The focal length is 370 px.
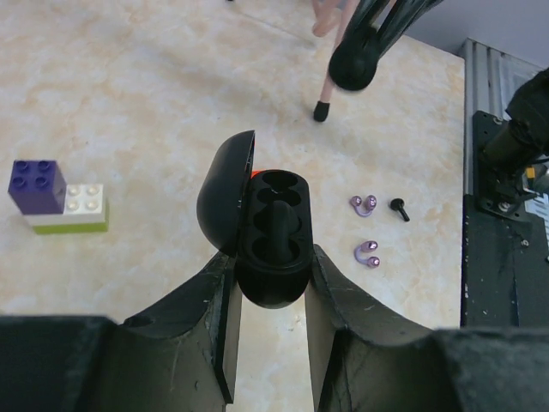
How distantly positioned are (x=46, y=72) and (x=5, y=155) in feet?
0.44

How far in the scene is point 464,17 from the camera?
27.41 inches

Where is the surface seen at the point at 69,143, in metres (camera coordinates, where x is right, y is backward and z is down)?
(-0.230, -0.411, -0.070)

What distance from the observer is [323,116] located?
50.5cm

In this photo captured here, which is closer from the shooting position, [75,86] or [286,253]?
[286,253]

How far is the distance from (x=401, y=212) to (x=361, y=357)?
43.0 centimetres

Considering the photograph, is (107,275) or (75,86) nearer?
(107,275)

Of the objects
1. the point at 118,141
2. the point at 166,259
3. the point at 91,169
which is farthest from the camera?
the point at 118,141

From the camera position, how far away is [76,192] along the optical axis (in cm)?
34.0

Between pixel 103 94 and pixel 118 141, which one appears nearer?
pixel 118 141

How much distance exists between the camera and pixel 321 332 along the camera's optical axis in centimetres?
8.8

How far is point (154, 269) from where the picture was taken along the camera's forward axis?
36.1 cm

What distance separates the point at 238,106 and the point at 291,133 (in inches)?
3.14

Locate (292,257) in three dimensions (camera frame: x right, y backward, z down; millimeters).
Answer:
(6, -114, 16)

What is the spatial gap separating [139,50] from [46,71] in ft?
0.40

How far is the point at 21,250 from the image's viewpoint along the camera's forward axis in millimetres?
342

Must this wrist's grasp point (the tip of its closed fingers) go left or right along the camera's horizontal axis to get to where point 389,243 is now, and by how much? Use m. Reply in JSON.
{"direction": "right", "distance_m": 0.136}

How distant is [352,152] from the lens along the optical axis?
1.640 ft

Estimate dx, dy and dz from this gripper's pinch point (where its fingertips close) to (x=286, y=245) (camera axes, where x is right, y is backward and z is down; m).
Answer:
(0.005, 0.036, -0.007)

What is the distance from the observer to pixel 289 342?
1.158 feet

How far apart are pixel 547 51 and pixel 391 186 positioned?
0.51 metres

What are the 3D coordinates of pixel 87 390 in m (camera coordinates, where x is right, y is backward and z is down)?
(-0.016, -0.031, 0.016)

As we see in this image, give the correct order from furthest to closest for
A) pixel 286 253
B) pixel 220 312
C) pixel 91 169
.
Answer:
pixel 91 169
pixel 286 253
pixel 220 312

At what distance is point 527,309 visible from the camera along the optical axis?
1.386ft

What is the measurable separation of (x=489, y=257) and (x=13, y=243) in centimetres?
52.2

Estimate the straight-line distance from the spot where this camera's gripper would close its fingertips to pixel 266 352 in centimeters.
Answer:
22.7

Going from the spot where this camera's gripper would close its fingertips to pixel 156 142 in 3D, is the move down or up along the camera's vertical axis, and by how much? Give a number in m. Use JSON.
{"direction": "up", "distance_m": 0.094}
